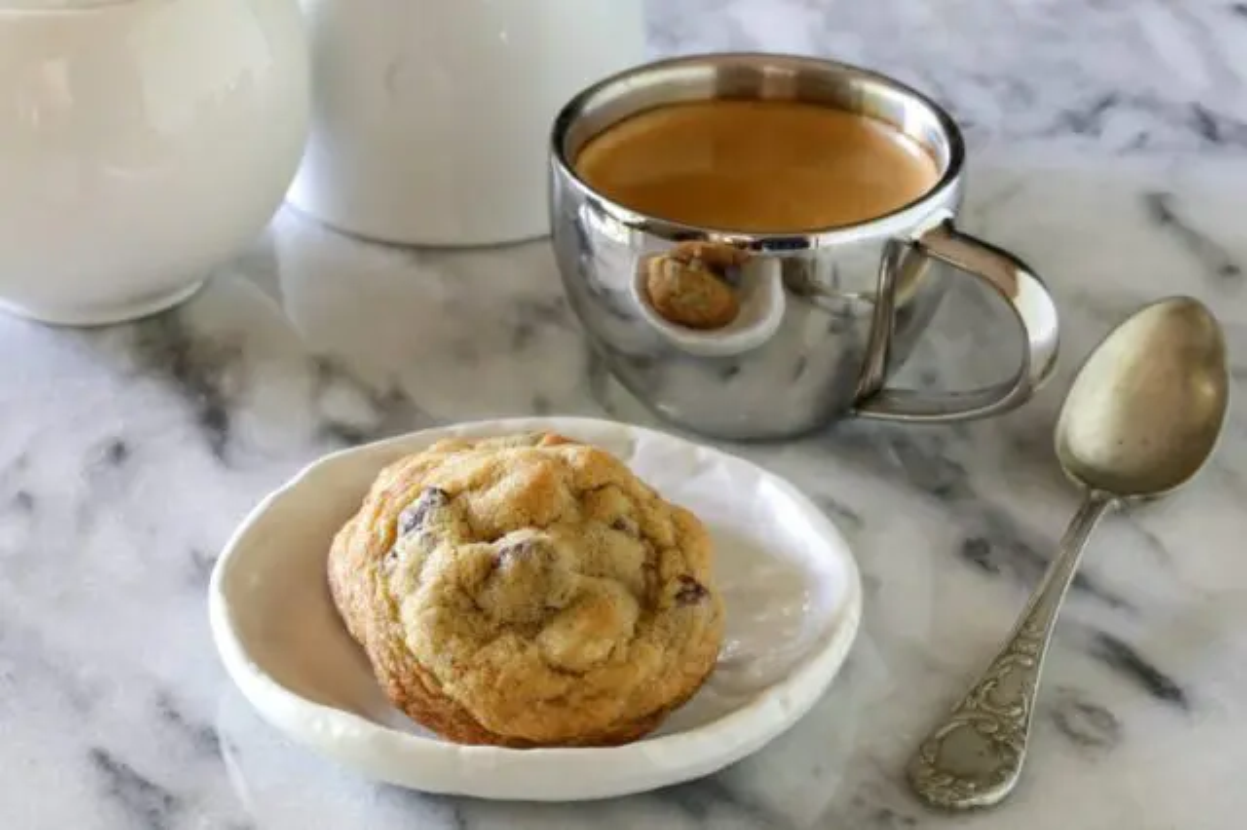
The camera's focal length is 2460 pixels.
1. Between the two, the espresso and the white ceramic dish, which is the larger?
The white ceramic dish
2. Could you tell me how long the mug rim is in the real world?
3 in
3. How wide is the cookie golden crust from the gripper's point of view?
3 in
4. Hey, how wide's the stainless steel mug?
3 in
